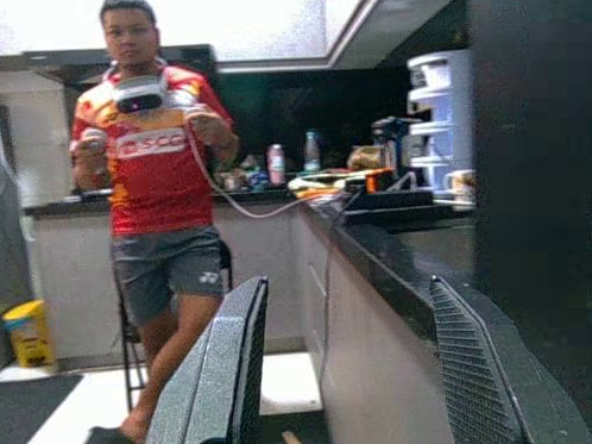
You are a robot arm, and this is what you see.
(1) Compute the depth of the red shirt in camera coordinates.
Solution: approx. 1.31 metres
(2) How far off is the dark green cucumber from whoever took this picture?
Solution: can't see any dark green cucumber
